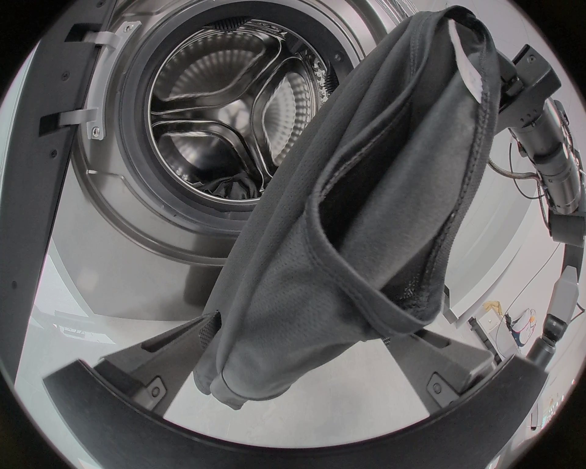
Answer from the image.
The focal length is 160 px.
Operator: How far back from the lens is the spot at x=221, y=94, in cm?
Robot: From where the picture was taken, the spot at x=221, y=94 is about 28.9 centimetres away.
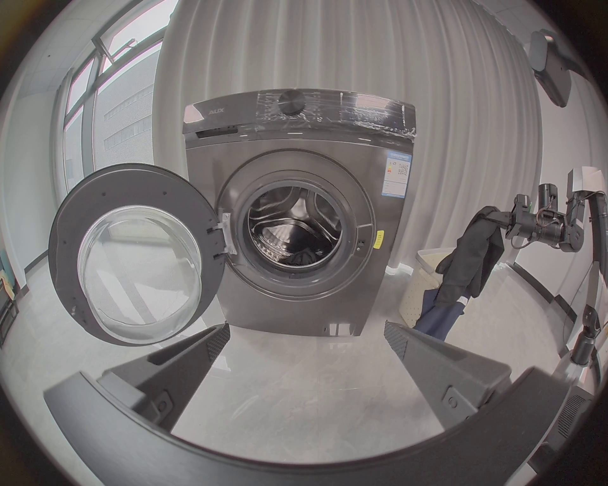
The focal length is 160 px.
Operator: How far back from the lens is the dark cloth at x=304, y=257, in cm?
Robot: From where the picture was taken, the dark cloth at x=304, y=257 is about 64.3 centimetres away.
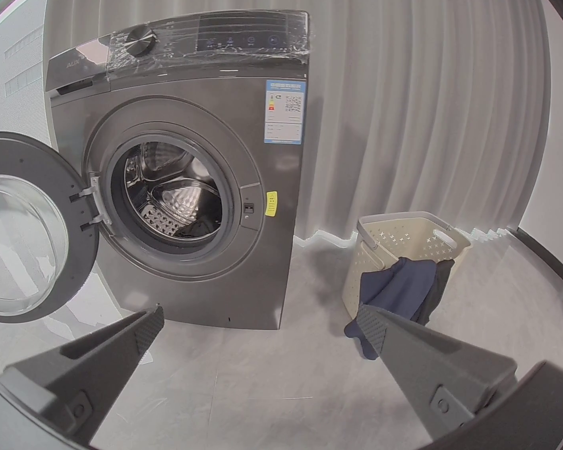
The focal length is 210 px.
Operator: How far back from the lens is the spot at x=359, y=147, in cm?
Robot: From where the picture was taken, the spot at x=359, y=147 is about 90.3 centimetres away.
